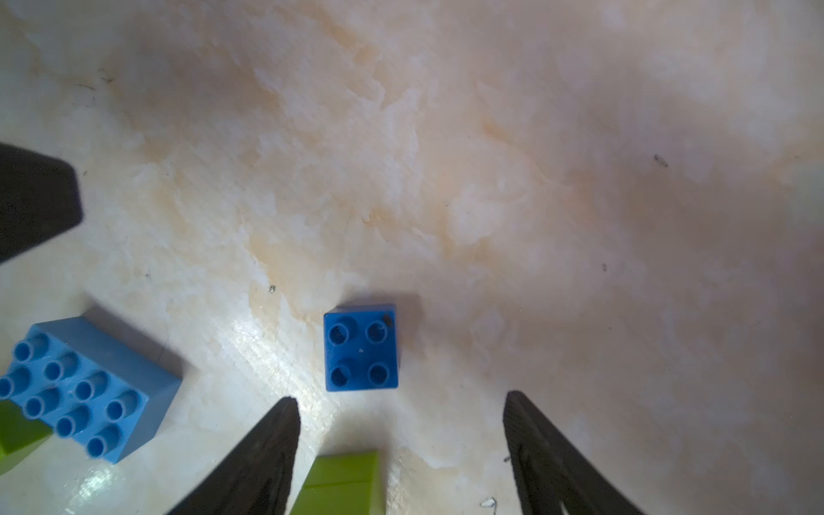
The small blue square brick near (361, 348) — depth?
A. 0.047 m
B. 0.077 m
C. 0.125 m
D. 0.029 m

C

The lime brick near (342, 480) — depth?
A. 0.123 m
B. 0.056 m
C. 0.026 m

A

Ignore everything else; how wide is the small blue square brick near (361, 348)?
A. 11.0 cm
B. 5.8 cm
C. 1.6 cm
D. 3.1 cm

D

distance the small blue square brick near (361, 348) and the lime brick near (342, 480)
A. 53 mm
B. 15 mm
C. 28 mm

A

